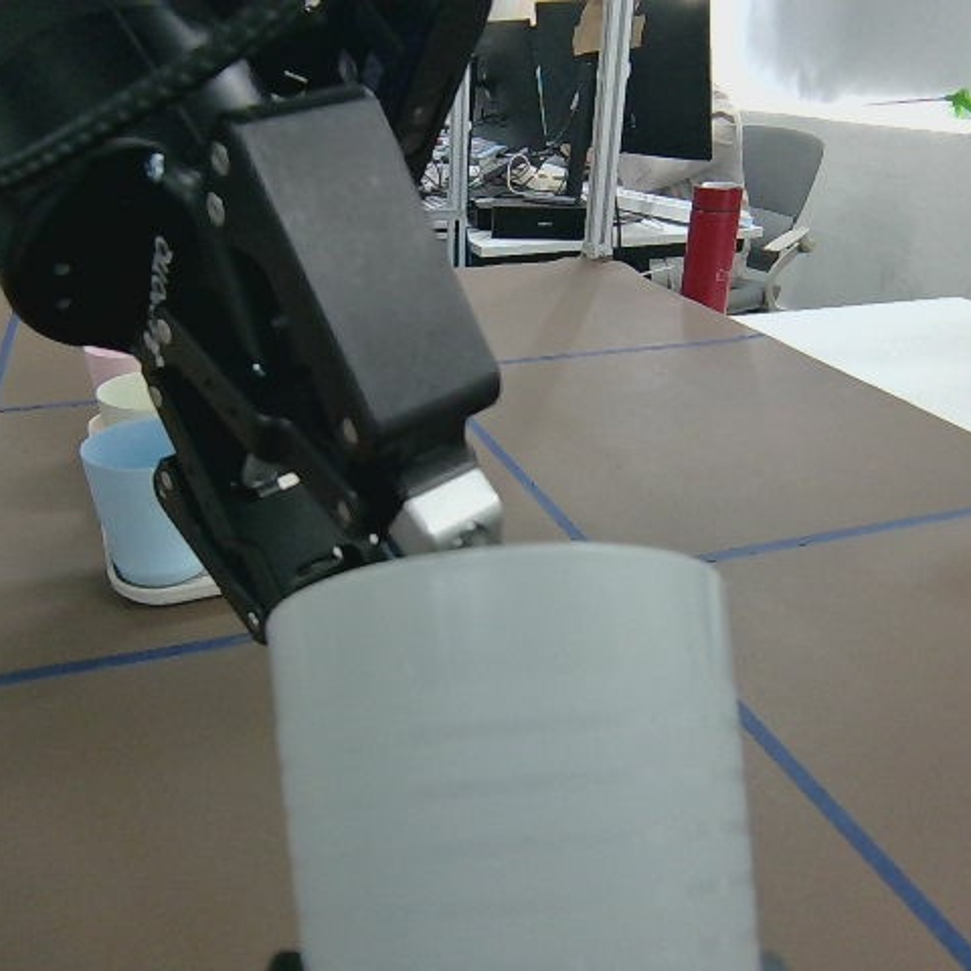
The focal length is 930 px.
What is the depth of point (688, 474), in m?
0.714
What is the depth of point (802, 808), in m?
0.409
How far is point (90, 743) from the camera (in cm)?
44.1
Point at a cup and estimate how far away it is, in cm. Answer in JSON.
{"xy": [514, 793], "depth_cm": 11.7}
